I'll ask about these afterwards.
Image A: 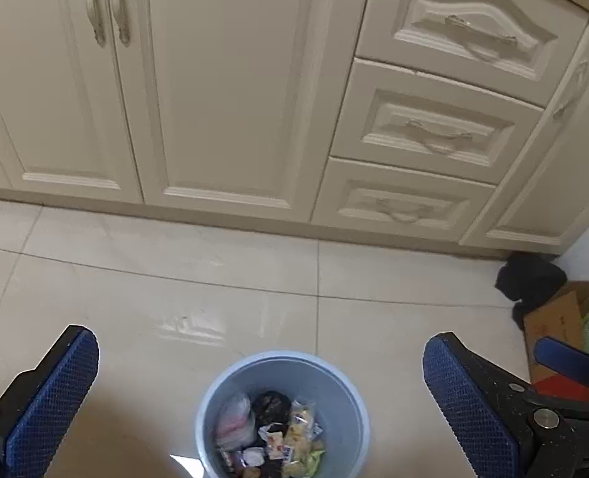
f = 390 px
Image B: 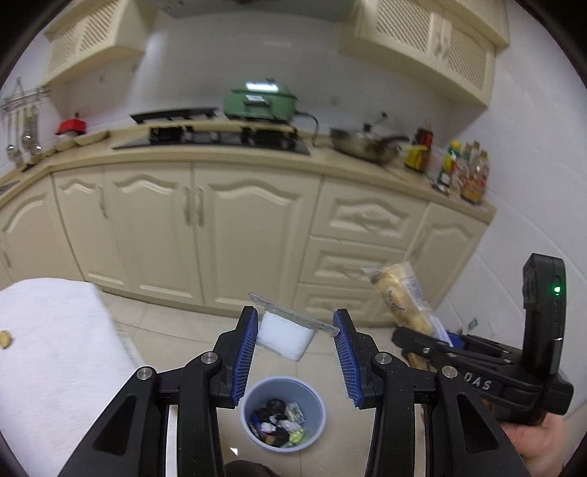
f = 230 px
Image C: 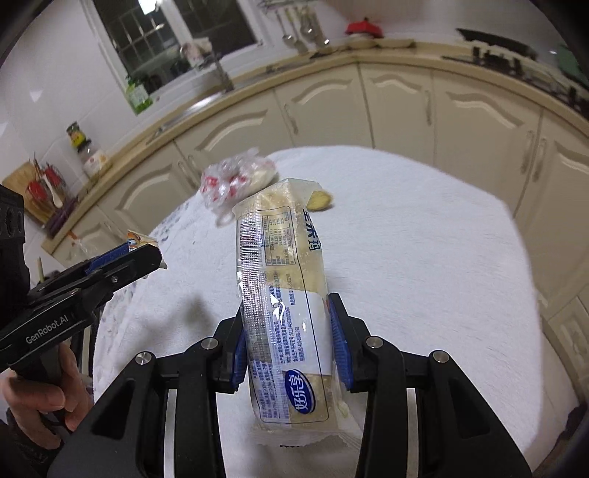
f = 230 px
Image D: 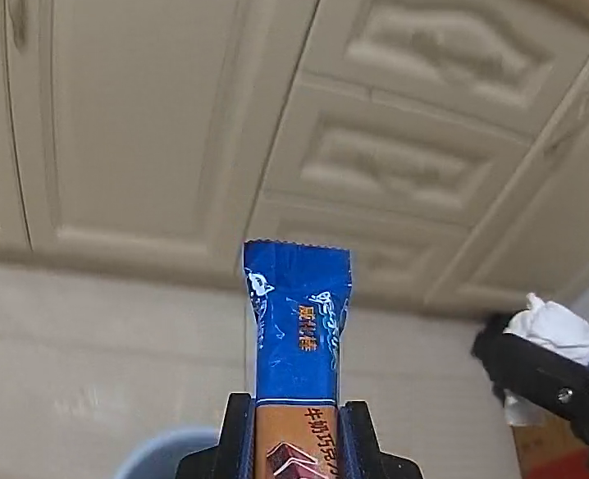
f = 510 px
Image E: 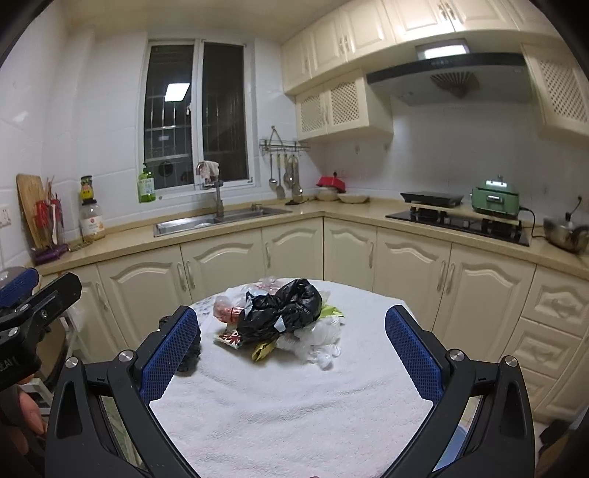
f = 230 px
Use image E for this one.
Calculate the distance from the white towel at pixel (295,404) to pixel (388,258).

Around 34.7 inches.

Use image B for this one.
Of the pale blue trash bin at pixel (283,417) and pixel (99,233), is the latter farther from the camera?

yes

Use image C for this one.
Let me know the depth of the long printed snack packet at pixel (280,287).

About 4.0 inches.

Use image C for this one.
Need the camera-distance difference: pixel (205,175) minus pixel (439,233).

4.4 inches behind.

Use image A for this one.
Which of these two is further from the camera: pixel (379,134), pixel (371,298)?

Pixel (371,298), by depth.

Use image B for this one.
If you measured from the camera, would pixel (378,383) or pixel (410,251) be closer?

Should be pixel (378,383).

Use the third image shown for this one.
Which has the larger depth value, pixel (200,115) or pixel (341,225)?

Pixel (200,115).

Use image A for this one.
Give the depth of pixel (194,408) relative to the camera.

Its depth is about 28.0 inches.

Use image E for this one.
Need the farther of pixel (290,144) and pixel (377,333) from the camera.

I'd go with pixel (290,144).

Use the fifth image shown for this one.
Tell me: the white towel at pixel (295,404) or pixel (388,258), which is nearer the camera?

The white towel at pixel (295,404), by the look of it.

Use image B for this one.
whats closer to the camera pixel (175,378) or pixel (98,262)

The closer one is pixel (175,378).

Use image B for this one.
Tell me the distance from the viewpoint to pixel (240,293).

Pixel (240,293) sits about 40.9 inches away.

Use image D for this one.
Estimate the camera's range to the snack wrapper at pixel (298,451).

Depth: 3.8 inches.

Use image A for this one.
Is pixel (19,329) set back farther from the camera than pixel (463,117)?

yes

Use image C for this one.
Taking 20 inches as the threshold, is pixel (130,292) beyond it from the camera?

no

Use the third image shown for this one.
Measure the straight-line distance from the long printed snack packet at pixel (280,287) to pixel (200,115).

Roughly 30.5 inches.

